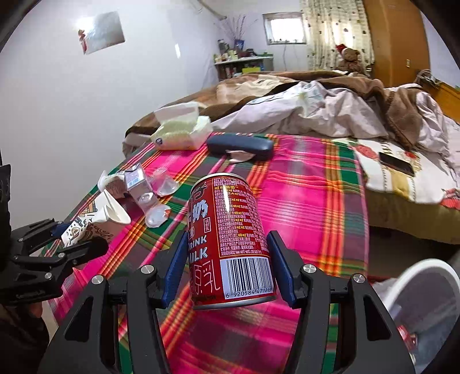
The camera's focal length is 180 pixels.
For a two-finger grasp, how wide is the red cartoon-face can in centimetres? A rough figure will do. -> 4 cm
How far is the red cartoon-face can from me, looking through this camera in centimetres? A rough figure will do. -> 8 cm
